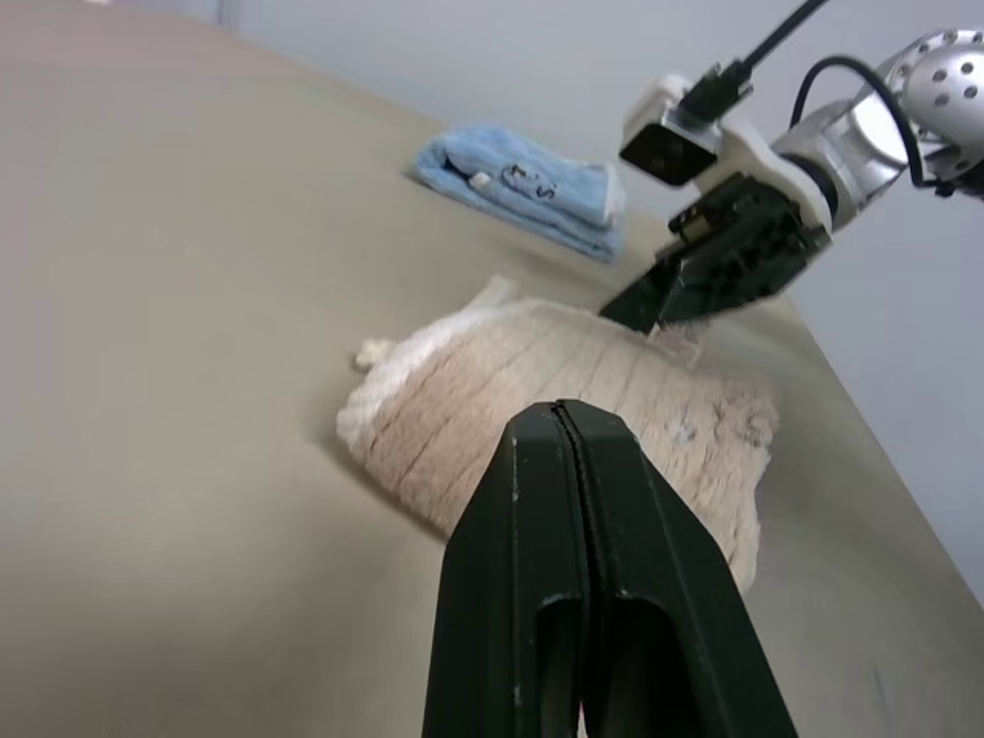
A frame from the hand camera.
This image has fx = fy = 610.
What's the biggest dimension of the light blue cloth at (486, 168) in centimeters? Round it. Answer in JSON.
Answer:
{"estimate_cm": 15}
